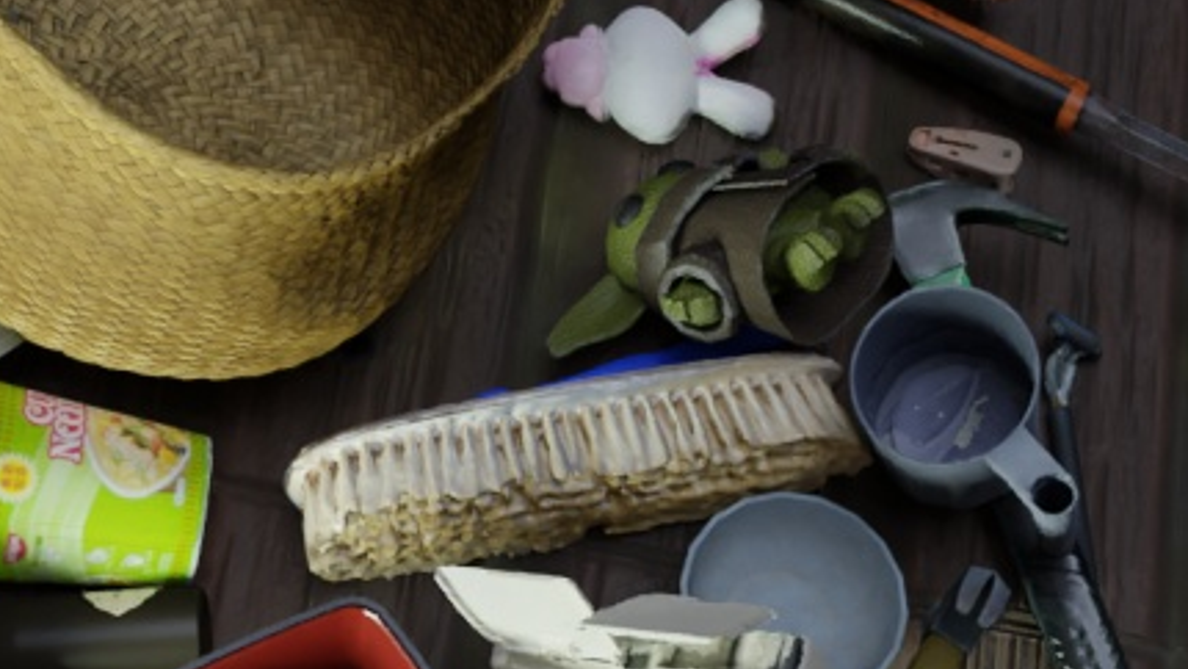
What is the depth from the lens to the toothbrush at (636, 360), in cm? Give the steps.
Opposite edges: (489, 394), (784, 346)
Actual span across the line of sight ≈ 14.6 cm
Apparent span = √((784 − 489)² + (394 − 346)²) = 299 px
Focal length ≈ 2540 px
Distance from the camera = focal length × actual span ÷ apparent span = 2540 × 14.6 ÷ 299 = 124.0 cm
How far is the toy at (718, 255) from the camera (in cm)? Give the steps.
Opposite edges: (549, 352), (884, 194)
Actual span across the line of sight ≈ 17.6 cm
Apparent span = √((884 − 549)² + (352 − 194)²) = 370 px
Distance from the camera = focal length × actual span ÷ apparent span = 2540 × 17.6 ÷ 370 = 120.8 cm
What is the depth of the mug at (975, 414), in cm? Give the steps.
Opposite edges: (960, 285), (960, 508)
Actual span across the line of sight ≈ 10.2 cm
Apparent span = 508 − 285 = 223 px
Distance from the camera = focal length × actual span ÷ apparent span = 2540 × 10.2 ÷ 223 = 116.2 cm
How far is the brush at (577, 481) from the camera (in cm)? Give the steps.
Opposite edges: (299, 525), (847, 406)
Actual span across the line of sight ≈ 25.9 cm
Apparent span = √((847 − 299)² + (525 − 406)²) = 561 px
Distance from the camera = focal length × actual span ÷ apparent span = 2540 × 25.9 ÷ 561 = 117.3 cm
